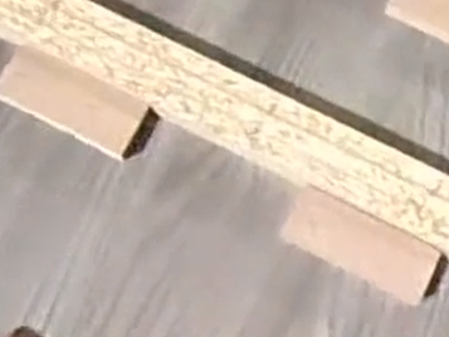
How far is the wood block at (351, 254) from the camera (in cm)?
50.1
